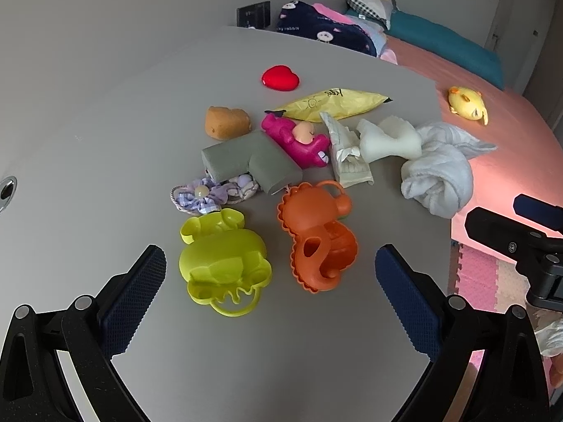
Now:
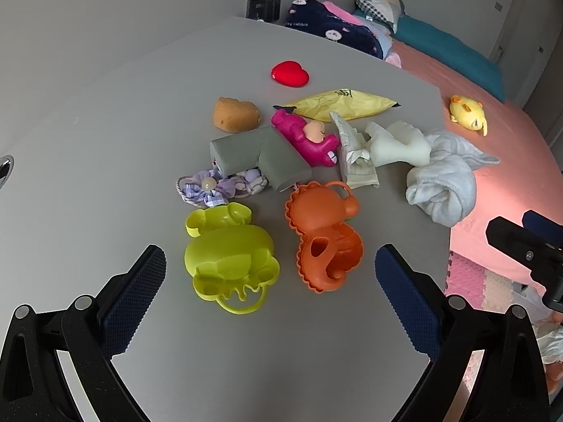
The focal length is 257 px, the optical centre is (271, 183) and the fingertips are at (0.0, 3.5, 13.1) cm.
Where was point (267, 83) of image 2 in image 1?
[258, 89]
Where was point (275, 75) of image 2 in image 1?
[265, 80]
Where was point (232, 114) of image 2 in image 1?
[223, 122]
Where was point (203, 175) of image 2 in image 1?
[196, 183]
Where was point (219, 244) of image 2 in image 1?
[212, 249]
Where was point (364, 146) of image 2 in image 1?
[356, 144]
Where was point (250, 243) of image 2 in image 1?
[242, 246]
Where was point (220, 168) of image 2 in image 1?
[212, 175]
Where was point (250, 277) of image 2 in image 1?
[243, 280]
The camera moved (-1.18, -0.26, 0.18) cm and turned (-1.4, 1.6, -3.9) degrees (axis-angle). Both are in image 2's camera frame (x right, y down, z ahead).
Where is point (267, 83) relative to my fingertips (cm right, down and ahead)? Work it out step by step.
In image 1: (258, 89)
Lens distortion: small
Without the rotation = (258, 89) rotated by (1.4, -1.6, 3.9) degrees = (257, 81)
Disparity in x = 257 - 267 = -10 px
Pixels from centre = 257 - 271 = -14 px
Depth = (focal length * move right - pixels from centre * move ahead) / disparity = (257 * (-1.18) - (-14) * 0.18) / (-10) = (-303.26 - (-2.52)) / (-10) = -300.74 / (-10) = 30.1 cm
Right of the camera ≈ -0.5 cm
Down from the camera ≈ -12.4 cm
Offset = (right, down, depth) - fingertips = (-0.5, -12.4, 30.1) - (0.0, 3.5, 13.1) = (-0.5, -15.9, 17.0) cm
Between the fingers? no
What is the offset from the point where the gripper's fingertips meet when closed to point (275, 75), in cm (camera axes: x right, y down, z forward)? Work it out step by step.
In image 1: (265, 80)
Lens distortion: small
Without the rotation = (265, 80) rotated by (1.4, -1.6, 3.9) degrees = (265, 72)
Disparity in x = 265 - 275 = -10 px
Pixels from centre = 265 - 271 = -6 px
Depth = (focal length * move right - pixels from centre * move ahead) / disparity = (257 * (-1.18) - (-6) * 0.18) / (-10) = (-303.26 - (-1.08)) / (-10) = -302.18 / (-10) = 30.2 cm
Right of the camera ≈ 0.5 cm
Down from the camera ≈ -13.6 cm
Offset = (right, down, depth) - fingertips = (0.5, -13.6, 30.2) - (0.0, 3.5, 13.1) = (0.5, -17.1, 17.1) cm
Between the fingers? no
